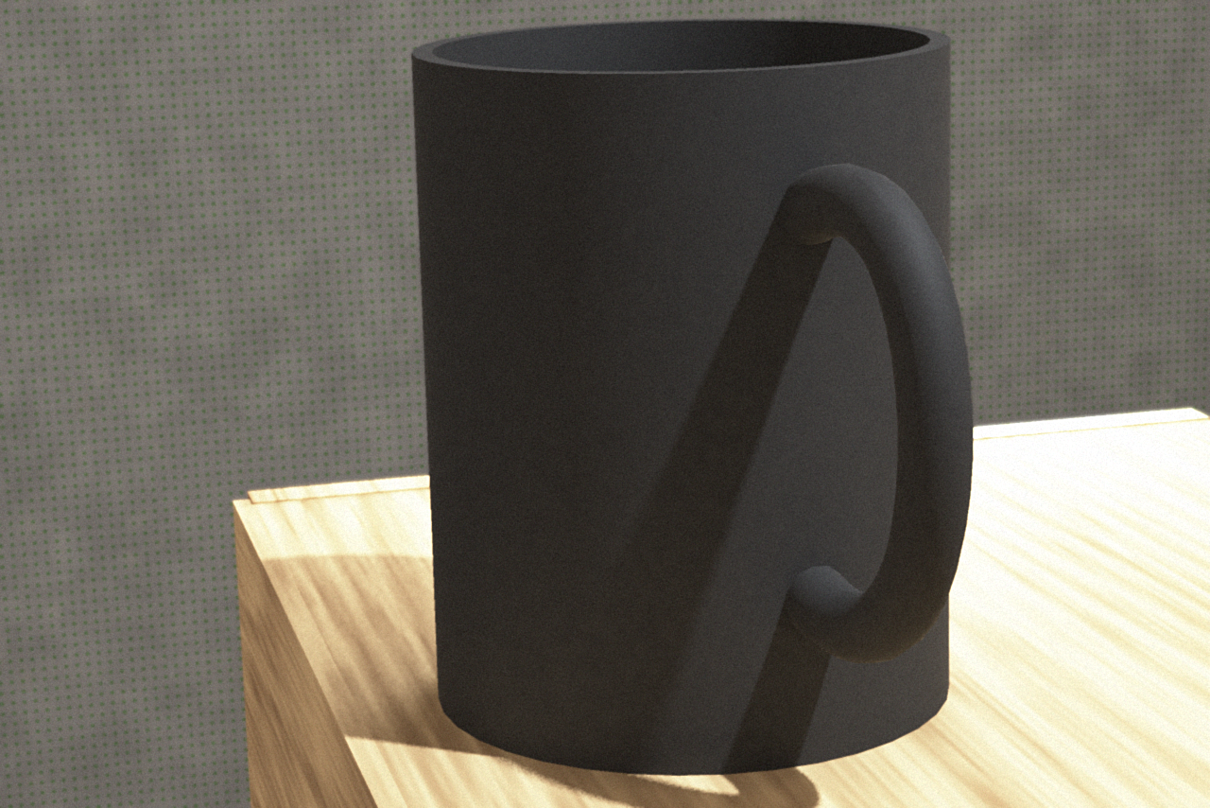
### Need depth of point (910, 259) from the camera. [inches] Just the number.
13.9

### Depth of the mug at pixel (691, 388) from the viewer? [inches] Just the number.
15.0

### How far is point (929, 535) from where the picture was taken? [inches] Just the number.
14.0

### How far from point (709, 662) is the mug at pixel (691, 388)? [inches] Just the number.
1.6

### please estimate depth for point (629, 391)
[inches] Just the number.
15.0

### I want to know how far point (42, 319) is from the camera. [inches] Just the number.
112.2

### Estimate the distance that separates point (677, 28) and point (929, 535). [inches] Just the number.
4.9

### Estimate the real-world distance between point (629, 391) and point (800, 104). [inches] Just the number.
1.8

